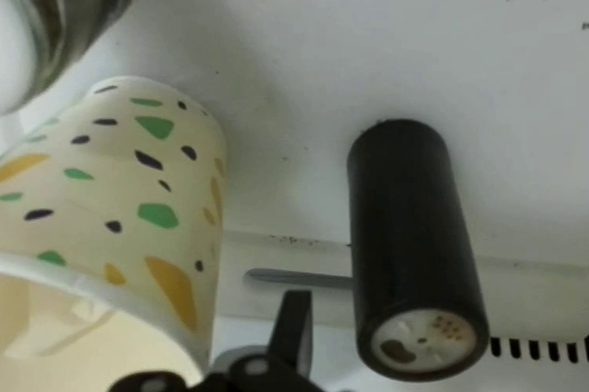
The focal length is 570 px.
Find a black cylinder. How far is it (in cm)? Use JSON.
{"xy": [422, 335], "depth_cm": 15.9}
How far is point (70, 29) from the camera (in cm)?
11.9
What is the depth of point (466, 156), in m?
0.228
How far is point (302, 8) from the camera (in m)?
0.190
